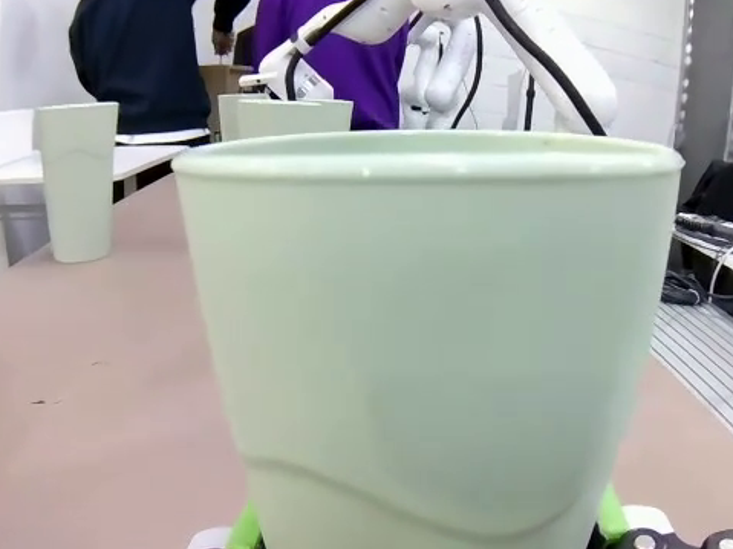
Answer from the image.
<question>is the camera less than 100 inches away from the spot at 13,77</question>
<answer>Yes</answer>
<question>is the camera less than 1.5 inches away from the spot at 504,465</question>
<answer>No</answer>
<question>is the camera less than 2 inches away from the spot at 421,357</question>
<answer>No</answer>
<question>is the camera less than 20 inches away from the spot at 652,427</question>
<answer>Yes</answer>
